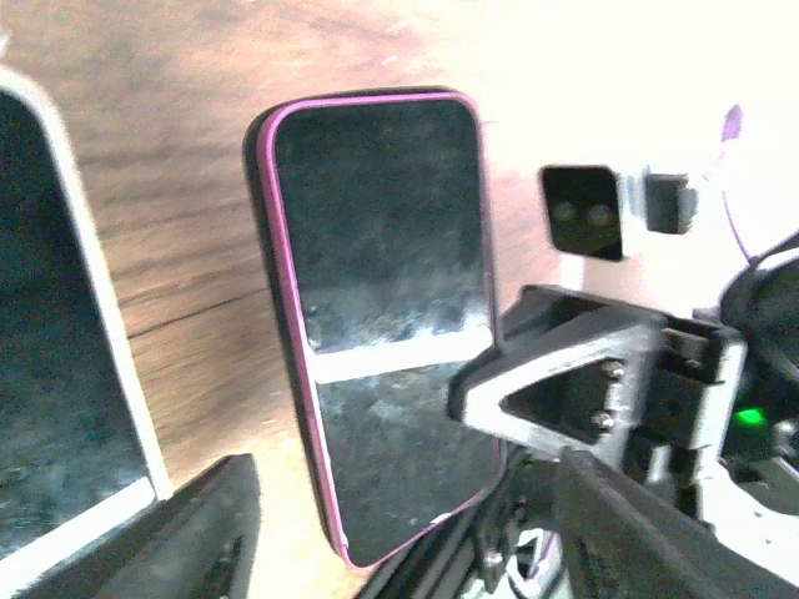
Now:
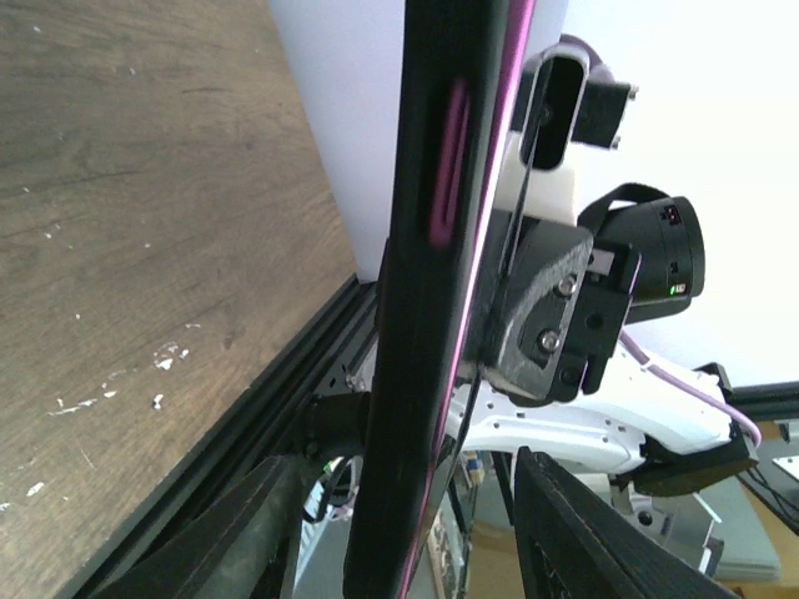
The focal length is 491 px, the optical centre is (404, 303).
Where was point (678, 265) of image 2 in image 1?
moved
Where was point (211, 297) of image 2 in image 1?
hidden
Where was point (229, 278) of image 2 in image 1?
hidden
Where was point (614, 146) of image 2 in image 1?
moved
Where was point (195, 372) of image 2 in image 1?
hidden
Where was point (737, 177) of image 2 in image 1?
out of view
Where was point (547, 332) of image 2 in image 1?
moved
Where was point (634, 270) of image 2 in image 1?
moved
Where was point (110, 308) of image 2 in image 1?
hidden
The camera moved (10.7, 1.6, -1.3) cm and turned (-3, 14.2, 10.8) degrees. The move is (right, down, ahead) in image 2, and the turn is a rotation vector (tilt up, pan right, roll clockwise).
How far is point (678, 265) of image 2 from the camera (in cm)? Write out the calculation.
Same point in image 1: it moved, so can't triangulate
Estimated depth ~ 24.3 cm
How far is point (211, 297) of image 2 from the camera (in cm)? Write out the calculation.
Same point in image 1: hidden, so can't triangulate
Estimated depth ~ 40.6 cm
